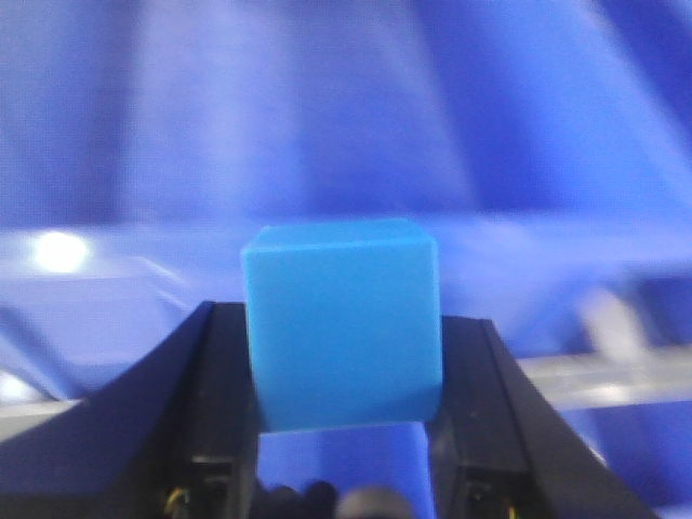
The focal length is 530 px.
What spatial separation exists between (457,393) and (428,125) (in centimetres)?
40.8

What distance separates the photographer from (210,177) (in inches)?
16.29

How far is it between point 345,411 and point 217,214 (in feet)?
1.026

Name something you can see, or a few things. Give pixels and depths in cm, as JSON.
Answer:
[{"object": "blue block", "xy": [343, 322], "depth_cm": 9.5}]

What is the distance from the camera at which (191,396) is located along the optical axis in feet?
0.288

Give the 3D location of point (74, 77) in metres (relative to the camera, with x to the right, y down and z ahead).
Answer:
(-0.194, -0.119, 0.402)

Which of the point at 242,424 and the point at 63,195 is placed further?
the point at 63,195

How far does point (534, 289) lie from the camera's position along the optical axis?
27.2cm

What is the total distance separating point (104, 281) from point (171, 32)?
0.371 metres

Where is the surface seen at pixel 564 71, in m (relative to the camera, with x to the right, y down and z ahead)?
(0.147, -0.105, 0.345)

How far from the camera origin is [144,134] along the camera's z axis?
43.1cm

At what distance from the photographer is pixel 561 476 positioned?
0.225 feet

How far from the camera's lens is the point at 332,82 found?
1.623ft

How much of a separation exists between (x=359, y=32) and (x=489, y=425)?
1.696ft

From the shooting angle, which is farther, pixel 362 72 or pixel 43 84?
pixel 362 72

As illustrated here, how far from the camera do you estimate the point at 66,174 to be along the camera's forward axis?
376mm

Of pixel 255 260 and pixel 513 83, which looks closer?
pixel 255 260

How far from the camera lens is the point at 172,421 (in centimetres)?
7.7
